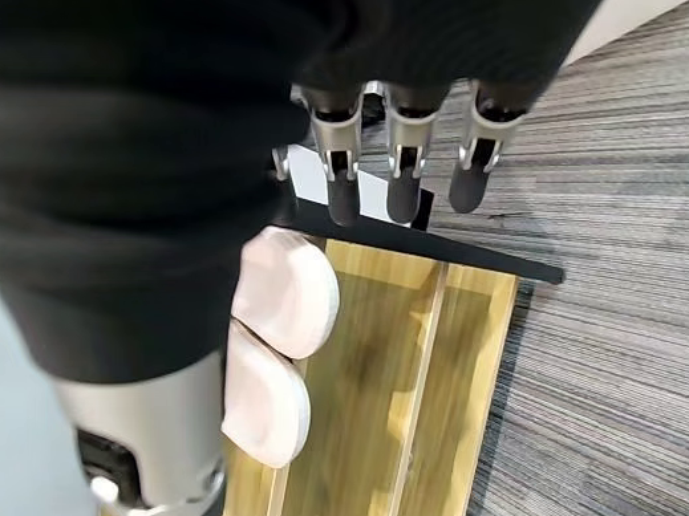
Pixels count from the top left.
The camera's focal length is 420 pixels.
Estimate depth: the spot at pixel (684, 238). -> ~557 millimetres
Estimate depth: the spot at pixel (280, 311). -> ~345 millimetres
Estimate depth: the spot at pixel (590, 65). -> ~671 millimetres
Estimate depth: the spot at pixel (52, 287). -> ~46 millimetres
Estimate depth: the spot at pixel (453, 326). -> ~655 millimetres
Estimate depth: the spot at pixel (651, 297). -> ~573 millimetres
